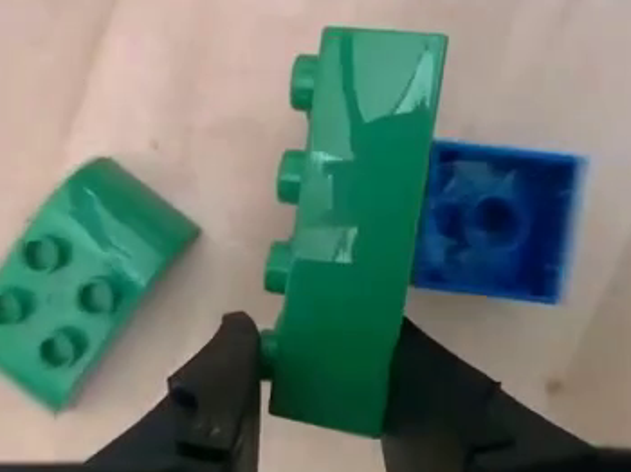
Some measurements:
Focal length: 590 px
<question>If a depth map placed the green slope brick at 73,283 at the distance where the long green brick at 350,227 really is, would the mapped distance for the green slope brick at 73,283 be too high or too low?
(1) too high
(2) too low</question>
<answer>2</answer>
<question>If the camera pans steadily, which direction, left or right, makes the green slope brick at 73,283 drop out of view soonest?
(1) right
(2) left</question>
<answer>1</answer>
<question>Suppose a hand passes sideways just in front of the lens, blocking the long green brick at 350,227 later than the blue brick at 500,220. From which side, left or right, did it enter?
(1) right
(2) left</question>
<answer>1</answer>
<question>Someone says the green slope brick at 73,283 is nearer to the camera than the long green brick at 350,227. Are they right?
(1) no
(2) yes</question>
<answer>1</answer>
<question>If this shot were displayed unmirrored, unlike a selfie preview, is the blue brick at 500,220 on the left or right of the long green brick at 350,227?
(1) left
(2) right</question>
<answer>2</answer>
